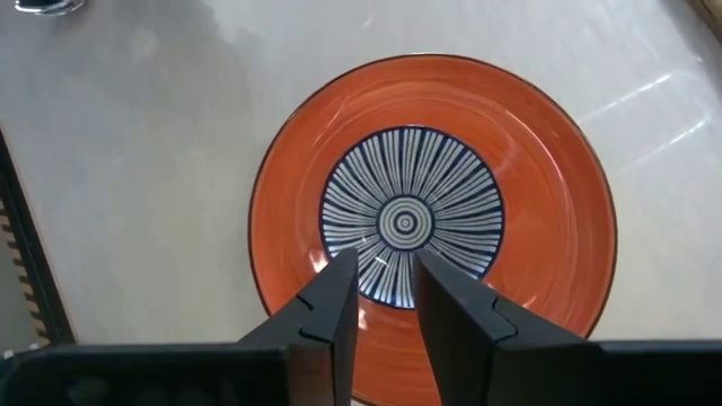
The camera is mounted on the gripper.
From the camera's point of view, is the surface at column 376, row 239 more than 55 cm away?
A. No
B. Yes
A.
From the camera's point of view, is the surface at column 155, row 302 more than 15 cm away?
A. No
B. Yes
B.
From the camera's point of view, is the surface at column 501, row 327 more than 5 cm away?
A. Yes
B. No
A.
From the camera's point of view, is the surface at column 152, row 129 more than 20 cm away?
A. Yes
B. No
A.
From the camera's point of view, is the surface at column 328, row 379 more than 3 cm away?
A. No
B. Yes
B.
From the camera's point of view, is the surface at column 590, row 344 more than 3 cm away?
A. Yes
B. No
A.
